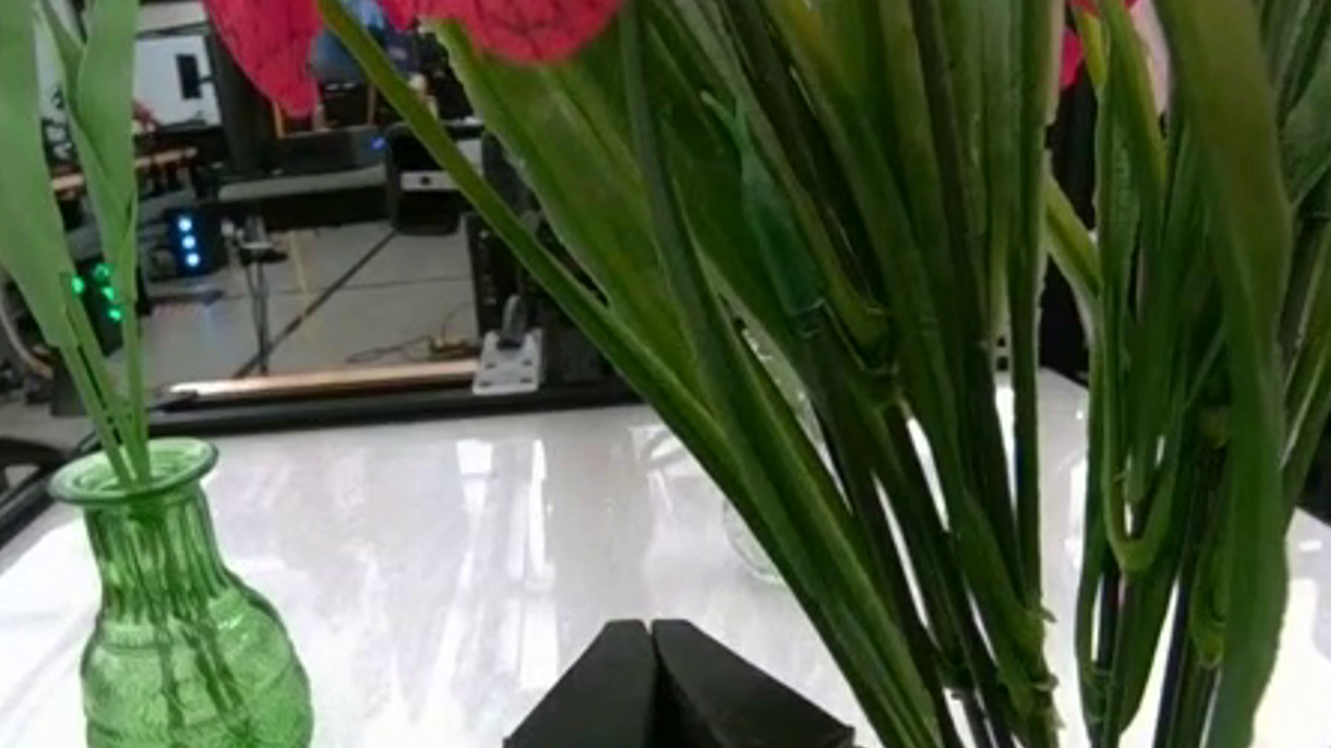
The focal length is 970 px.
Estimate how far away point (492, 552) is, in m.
0.51
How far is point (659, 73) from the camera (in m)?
0.09
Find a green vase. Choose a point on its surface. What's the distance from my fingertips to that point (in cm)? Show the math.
Where the fingertips would meet: pixel (654, 681), depth: about 11.0 cm
Green vase: pixel (186, 668), depth: about 29.8 cm
Ahead = object depth - fingertip depth = 29.8 - 11.0 = 18.8 cm
Right of the fingertips: about -12.6 cm
Down from the fingertips: about 2.9 cm
Total distance = sqrt(ahead^2 + right^2 + down^2) = sqrt(18.8^2 + (-12.6)^2 + 2.9^2) = 22.8 cm
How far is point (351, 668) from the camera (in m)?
0.42
